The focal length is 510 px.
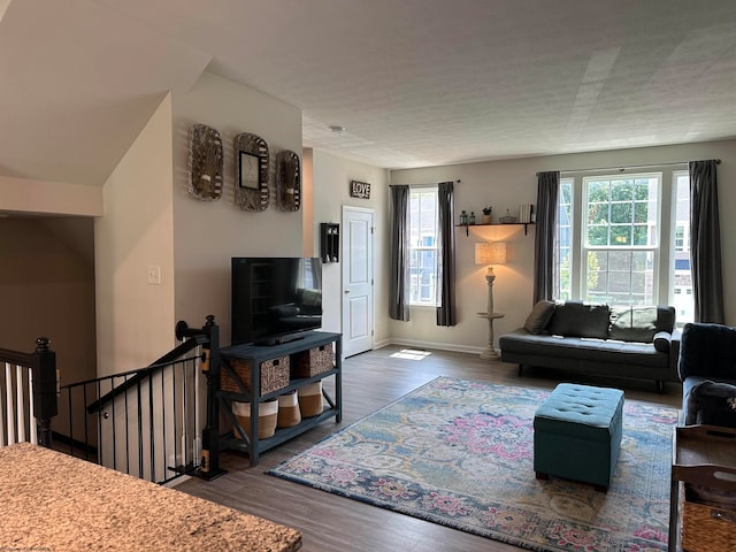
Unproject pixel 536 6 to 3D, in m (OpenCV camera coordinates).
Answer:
(0.85, -1.37, 2.57)

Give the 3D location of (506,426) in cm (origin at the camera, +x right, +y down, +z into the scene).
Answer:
(115, 125, 423)

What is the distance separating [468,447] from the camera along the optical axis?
3.78m

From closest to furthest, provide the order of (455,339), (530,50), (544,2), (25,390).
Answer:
1. (544,2)
2. (530,50)
3. (25,390)
4. (455,339)

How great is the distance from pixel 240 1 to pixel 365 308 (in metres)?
5.04

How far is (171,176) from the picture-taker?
3.36 metres

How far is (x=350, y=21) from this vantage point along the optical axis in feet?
8.93

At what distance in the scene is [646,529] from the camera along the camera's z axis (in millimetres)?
2656

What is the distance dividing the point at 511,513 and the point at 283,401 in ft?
6.00

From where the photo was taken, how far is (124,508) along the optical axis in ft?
3.41

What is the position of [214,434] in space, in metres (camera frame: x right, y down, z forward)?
(-1.02, 1.05, 3.38)

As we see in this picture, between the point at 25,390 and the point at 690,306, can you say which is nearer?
the point at 25,390

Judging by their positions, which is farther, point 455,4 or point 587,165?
point 587,165

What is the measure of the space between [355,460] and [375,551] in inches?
42.1

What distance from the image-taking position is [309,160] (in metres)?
6.03

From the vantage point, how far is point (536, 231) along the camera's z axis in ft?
21.8

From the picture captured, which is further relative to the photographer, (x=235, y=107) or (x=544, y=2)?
(x=235, y=107)

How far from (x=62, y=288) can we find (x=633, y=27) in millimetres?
5125

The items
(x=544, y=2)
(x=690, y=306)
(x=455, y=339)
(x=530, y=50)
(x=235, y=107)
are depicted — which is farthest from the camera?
(x=455, y=339)

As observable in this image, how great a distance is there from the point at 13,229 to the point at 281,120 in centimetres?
269

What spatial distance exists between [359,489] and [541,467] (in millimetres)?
1155

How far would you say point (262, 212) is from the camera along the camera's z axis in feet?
13.4

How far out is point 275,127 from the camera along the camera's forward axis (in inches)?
164
